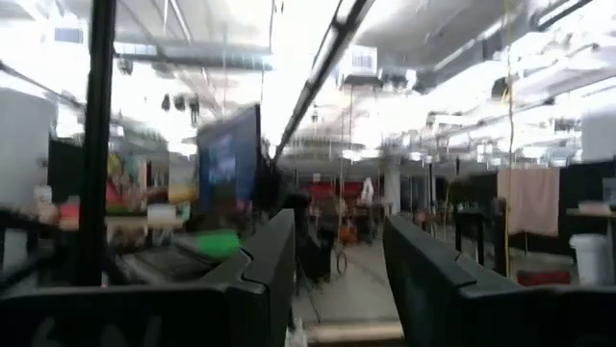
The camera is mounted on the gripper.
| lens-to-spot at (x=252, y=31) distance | 3.27 metres |
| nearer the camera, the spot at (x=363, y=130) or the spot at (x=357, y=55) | The spot at (x=357, y=55) |
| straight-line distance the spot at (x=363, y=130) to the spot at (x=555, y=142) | 2.53 metres |
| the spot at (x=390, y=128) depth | 4.84 metres |
